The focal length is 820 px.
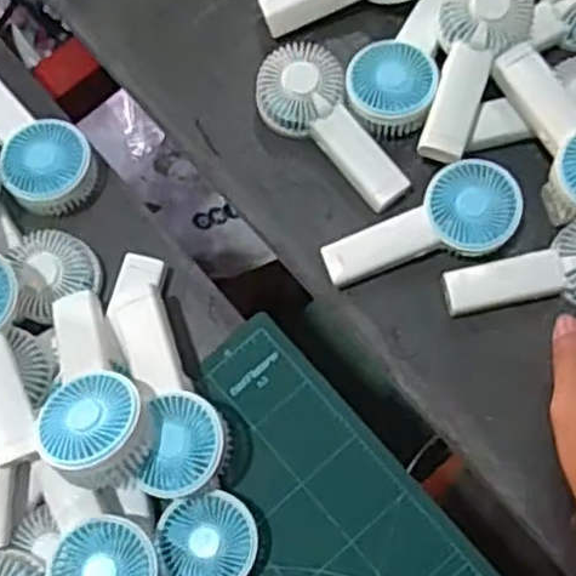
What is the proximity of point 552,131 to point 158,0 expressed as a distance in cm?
31.8

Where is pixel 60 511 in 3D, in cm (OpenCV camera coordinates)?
(-13.9, 13.6, 49.6)

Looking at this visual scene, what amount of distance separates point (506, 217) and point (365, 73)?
144mm

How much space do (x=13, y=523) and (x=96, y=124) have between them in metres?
0.772

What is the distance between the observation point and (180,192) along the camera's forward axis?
48.04 inches

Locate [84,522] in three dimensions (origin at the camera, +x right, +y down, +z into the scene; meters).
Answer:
(-0.123, 0.142, 0.493)

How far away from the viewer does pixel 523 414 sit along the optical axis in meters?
0.582

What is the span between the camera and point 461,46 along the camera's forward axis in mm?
575

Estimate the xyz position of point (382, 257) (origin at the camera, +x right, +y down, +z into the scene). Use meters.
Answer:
(0.066, -0.021, 0.573)

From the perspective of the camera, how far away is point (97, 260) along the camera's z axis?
1.933 ft

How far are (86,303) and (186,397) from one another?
9.8cm

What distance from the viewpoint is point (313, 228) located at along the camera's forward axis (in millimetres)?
603

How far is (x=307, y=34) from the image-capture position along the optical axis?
63.7 cm

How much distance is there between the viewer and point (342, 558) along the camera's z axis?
0.548m

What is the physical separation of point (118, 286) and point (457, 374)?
0.815 ft

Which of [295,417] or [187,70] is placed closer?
[295,417]

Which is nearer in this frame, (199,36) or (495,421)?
(495,421)

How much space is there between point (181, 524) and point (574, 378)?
262mm

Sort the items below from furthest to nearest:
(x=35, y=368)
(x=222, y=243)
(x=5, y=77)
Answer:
1. (x=222, y=243)
2. (x=5, y=77)
3. (x=35, y=368)

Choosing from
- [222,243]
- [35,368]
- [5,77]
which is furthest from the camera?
[222,243]

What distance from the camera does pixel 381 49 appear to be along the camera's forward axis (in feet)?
1.963

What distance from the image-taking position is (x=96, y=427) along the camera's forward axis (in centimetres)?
46.8

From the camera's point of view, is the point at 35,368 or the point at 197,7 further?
the point at 197,7
